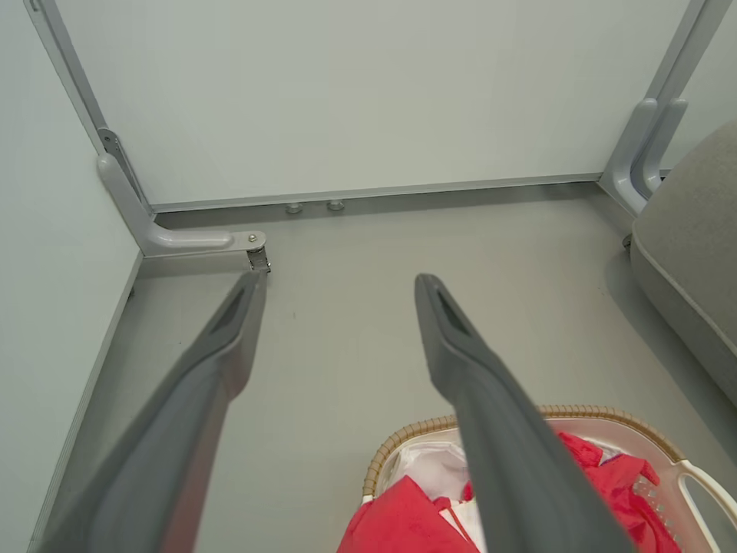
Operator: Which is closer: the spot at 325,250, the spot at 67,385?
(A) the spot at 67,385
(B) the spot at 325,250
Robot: (A)
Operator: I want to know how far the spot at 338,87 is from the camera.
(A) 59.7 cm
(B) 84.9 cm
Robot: (A)
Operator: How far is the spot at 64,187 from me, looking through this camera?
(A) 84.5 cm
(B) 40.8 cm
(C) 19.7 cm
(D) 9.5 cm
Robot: (B)
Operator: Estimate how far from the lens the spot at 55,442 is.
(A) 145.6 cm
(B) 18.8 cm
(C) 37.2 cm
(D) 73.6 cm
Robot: (C)
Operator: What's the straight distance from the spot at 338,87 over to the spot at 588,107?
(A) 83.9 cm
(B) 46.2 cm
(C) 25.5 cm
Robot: (B)
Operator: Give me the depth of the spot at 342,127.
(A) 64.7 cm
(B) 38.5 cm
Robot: (A)
